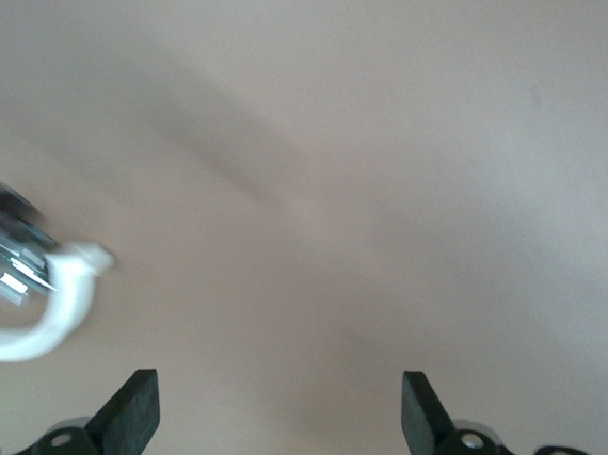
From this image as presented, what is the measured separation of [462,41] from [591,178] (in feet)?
0.401

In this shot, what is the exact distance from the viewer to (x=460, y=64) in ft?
0.801

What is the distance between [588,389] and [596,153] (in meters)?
0.192

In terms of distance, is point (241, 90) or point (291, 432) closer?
point (241, 90)

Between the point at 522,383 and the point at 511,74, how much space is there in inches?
9.27

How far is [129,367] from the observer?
34.5cm

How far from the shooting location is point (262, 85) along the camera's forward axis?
257 millimetres

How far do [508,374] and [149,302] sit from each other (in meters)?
0.288

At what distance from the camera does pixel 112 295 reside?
1.052ft

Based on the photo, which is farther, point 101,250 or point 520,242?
point 101,250

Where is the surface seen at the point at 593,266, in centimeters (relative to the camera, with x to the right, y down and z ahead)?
(20.2, 2.8, 28.4)

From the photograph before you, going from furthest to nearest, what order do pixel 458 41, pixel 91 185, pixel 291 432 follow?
1. pixel 291 432
2. pixel 91 185
3. pixel 458 41

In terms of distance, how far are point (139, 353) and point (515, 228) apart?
1.001 feet

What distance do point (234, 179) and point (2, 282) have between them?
192 mm

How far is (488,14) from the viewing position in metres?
0.234

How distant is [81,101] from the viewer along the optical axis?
0.269 m

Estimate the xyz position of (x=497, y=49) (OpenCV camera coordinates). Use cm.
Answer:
(11.2, -10.3, 24.0)

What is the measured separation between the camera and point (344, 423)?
1.154 feet

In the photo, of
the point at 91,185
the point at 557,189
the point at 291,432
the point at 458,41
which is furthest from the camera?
the point at 291,432

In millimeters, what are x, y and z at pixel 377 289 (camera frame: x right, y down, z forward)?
(54, 46, 302)

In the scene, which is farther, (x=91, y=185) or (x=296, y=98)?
(x=91, y=185)

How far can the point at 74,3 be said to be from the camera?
0.248m

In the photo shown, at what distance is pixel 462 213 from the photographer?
27.7 cm
